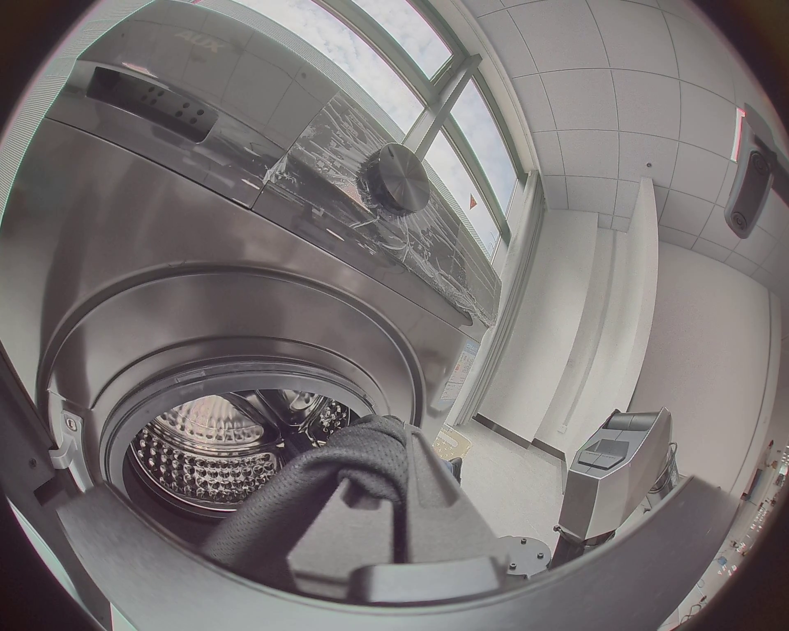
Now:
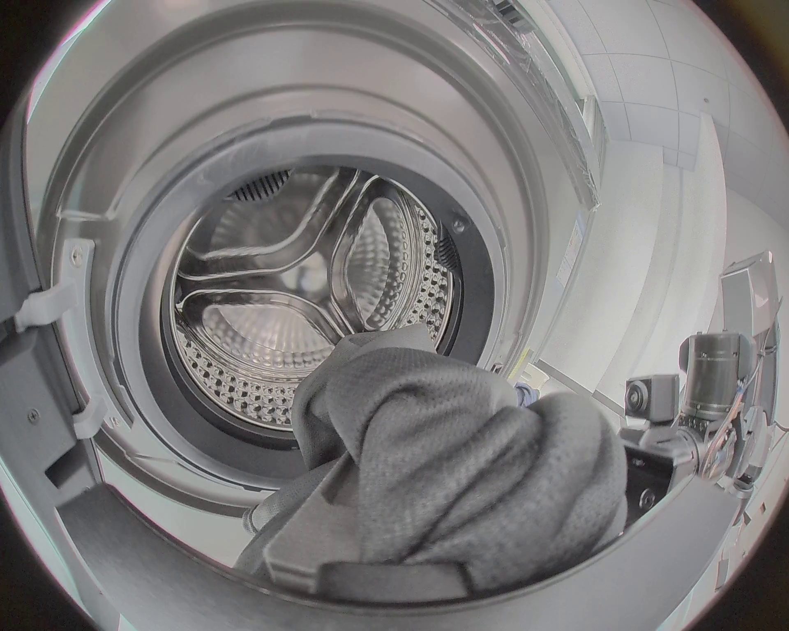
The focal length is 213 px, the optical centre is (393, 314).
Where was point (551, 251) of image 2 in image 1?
[432, 385]
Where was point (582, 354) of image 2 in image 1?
[518, 407]
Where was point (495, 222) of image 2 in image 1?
[362, 394]
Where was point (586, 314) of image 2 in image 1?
[520, 369]
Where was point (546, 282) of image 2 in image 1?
[429, 406]
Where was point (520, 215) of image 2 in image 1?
[392, 375]
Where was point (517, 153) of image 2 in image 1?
[387, 335]
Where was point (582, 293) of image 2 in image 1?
[515, 351]
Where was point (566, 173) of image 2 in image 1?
[449, 324]
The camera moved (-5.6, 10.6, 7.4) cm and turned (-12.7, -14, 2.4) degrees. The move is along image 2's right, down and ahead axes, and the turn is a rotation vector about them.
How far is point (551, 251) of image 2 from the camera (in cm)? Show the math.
Match in image 1: (432, 385)
Lens distortion: too large to triangulate
Estimated depth ≈ 20.7 cm
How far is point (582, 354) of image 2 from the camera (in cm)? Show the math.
Match in image 1: (518, 407)
Lens distortion: too large to triangulate
Estimated depth ≈ 162.0 cm
